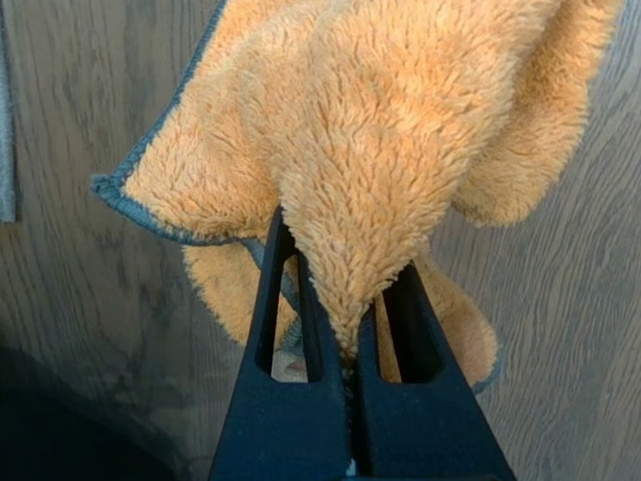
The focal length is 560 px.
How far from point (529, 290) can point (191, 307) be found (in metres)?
0.295

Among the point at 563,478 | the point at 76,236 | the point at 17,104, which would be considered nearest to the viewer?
the point at 17,104

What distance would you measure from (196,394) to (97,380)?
9.6 cm

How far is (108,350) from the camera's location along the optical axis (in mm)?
508

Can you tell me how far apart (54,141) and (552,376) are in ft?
1.586

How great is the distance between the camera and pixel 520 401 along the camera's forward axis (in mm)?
539

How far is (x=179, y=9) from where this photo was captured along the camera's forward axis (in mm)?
393

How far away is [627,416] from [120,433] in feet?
1.614

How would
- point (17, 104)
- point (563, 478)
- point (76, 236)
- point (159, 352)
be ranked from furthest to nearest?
point (563, 478)
point (159, 352)
point (76, 236)
point (17, 104)

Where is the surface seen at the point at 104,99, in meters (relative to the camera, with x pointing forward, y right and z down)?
(0.417, -0.168, -0.110)

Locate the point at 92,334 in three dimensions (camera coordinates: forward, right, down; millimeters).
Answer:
(501, -211, 86)

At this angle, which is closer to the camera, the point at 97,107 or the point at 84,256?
the point at 97,107

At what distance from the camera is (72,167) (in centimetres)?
43.9

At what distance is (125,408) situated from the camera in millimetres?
533

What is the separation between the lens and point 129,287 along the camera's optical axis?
0.482 meters

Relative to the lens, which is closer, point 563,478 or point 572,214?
point 572,214

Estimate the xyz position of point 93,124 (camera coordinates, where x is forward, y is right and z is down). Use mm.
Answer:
(425, -180, -92)

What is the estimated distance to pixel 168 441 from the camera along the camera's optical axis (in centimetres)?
54.8

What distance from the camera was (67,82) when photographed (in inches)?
16.21

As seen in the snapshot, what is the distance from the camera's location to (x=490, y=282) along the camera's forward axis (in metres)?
0.486

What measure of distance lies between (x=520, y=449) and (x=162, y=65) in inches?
19.20

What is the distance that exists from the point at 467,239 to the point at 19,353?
1.384 feet

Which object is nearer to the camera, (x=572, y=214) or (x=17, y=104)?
(x=17, y=104)
